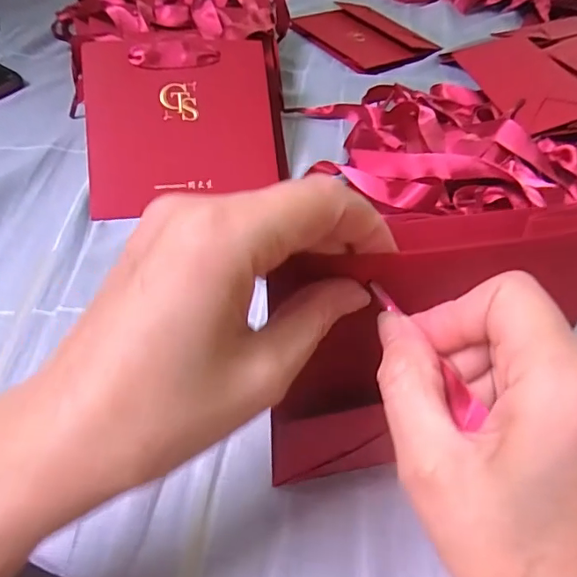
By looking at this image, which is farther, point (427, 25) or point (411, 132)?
point (427, 25)

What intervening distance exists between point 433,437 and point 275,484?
13.2 cm

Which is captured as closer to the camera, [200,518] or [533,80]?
[200,518]

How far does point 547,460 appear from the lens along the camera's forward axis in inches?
4.69

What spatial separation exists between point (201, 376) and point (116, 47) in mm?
342

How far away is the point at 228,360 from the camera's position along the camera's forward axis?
0.130 m

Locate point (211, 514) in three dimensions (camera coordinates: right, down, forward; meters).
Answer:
(-0.037, 0.109, 0.238)

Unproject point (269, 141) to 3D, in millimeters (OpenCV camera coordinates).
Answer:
(-15, -116, 389)

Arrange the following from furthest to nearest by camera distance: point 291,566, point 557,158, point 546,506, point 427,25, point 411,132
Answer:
point 427,25 > point 411,132 > point 557,158 > point 291,566 > point 546,506

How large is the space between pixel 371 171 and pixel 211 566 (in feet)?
0.962

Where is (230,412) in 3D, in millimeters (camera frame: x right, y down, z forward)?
(-16, 33, 134)

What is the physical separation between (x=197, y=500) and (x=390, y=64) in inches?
19.51

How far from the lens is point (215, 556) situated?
0.745 ft

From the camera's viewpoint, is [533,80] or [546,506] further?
[533,80]

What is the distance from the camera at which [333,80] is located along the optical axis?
518 millimetres

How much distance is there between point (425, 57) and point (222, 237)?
534 millimetres

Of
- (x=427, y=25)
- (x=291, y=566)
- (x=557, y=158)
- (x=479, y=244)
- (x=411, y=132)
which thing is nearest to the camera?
(x=479, y=244)

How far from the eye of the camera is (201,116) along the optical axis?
38.0 centimetres

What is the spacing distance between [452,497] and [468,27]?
2.169 ft

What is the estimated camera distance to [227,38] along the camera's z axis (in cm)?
39.8

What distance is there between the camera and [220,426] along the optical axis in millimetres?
135

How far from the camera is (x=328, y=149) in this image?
0.440 m

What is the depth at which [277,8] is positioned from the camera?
0.510 m
